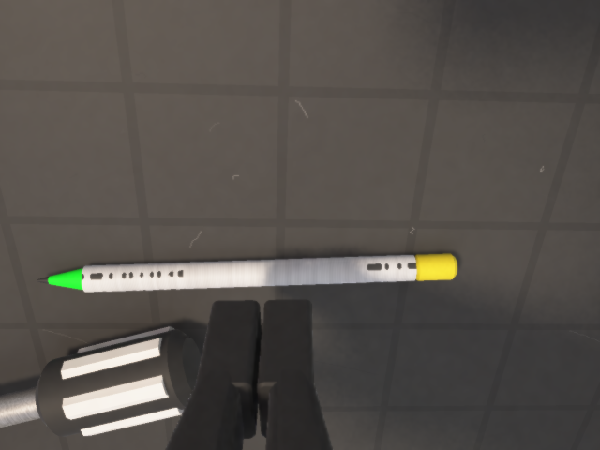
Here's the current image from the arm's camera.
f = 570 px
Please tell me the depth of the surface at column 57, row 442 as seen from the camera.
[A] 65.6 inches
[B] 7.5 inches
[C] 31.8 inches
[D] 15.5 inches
B
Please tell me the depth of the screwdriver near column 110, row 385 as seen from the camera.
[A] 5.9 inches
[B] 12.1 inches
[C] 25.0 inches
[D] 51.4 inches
A
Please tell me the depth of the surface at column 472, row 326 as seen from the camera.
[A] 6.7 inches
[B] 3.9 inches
A
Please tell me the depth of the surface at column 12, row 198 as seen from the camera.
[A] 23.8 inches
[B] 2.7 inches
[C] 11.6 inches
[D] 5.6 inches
D
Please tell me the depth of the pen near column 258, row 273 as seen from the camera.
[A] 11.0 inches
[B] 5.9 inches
B
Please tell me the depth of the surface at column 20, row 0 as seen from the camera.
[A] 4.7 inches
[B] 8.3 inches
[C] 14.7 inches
A
